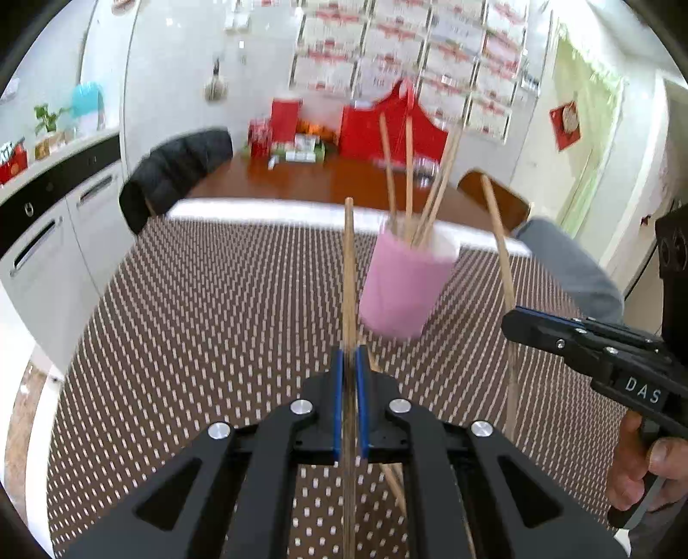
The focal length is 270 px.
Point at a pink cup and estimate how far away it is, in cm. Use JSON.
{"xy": [407, 280], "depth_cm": 22.8}
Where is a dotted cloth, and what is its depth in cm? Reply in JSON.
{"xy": [213, 321], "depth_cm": 24.2}
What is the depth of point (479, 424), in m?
0.066
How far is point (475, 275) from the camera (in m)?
0.406
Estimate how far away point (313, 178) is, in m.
0.636
